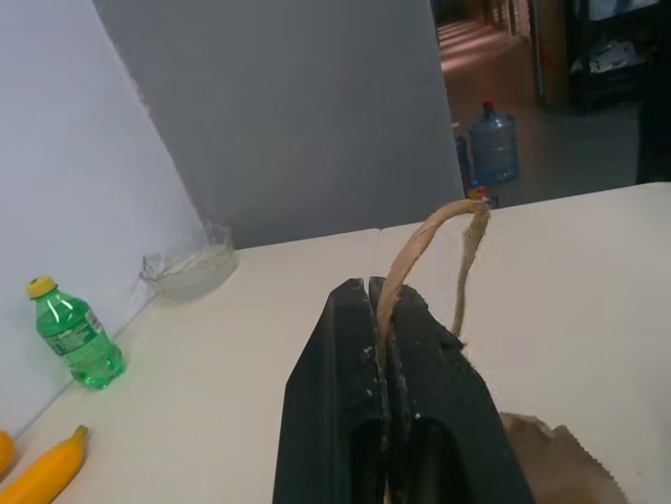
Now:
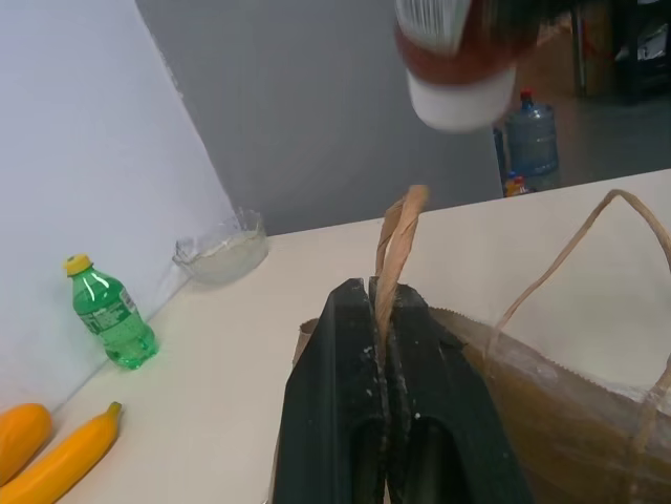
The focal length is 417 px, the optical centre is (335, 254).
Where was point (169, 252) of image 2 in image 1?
[135, 268]
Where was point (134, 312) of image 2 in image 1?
[101, 332]
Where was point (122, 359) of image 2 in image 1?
[88, 379]
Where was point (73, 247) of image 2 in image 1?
[36, 266]
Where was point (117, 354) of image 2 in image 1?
[83, 374]
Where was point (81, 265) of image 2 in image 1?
[45, 287]
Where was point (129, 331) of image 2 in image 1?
[95, 351]
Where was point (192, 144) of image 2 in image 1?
[158, 157]
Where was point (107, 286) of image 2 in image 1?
[71, 307]
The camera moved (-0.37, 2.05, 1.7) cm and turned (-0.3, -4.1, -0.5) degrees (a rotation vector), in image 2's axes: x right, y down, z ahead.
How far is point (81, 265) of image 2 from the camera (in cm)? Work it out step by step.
Same point in image 1: (45, 287)
Lens distortion: small
Corrected for the turn = (45, 287) rotated by (0.3, 4.1, 0.5) degrees = (87, 281)
Disparity in y = 281 - 265 = 16 px
Pixels from centre = 281 - 254 = 27 px
Depth = (focal length × move down - pixels from centre × move ahead) / disparity = (417 × 2.05 - 27 × 1.7) / 16 = (854.85 - 45.9) / 16 = 808.95 / 16 = 50.6 cm
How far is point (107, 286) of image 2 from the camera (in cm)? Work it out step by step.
Same point in image 1: (71, 307)
Lens distortion: small
Corrected for the turn = (71, 307) rotated by (0.3, 4.1, 0.5) degrees = (111, 301)
Disparity in y = 301 - 286 = 15 px
Pixels from centre = 301 - 254 = 47 px
Depth = (focal length × move down - pixels from centre × move ahead) / disparity = (417 × 2.05 - 47 × 1.7) / 15 = (854.85 - 79.9) / 15 = 774.95 / 15 = 51.7 cm
